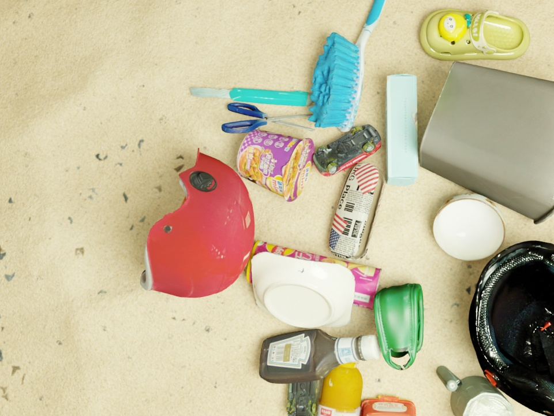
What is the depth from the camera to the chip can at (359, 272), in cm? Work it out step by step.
Edge pixels: (248, 262), (376, 292)
Actual size parallel to the image plane ≈ 21.6 cm
Apparent size = √((376 − 248)² + (292 − 262)²) = 131 px
Focal length ≈ 530 px
Depth = focal length × actual size ÷ apparent size = 530 × 21.6 ÷ 131 = 87.4 cm
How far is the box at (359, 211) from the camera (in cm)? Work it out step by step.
Edge pixels: (369, 164), (342, 258)
Actual size parallel to the image plane ≈ 16.1 cm
Apparent size = √((369 − 342)² + (258 − 164)²) = 98 px
Depth = focal length × actual size ÷ apparent size = 530 × 16.1 ÷ 98 = 87.1 cm
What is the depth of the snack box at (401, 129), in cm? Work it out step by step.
Edge pixels: (401, 73), (402, 185)
Actual size parallel to the image plane ≈ 18.7 cm
Apparent size = √((402 − 401)² + (185 − 73)²) = 112 px
Depth = focal length × actual size ÷ apparent size = 530 × 18.7 ÷ 112 = 88.5 cm
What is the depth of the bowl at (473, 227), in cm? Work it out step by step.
Edge pixels: (432, 227), (505, 227)
Actual size parallel to the image plane ≈ 11.9 cm
Apparent size = 505 − 432 = 73 px
Depth = focal length × actual size ÷ apparent size = 530 × 11.9 ÷ 73 = 86.4 cm
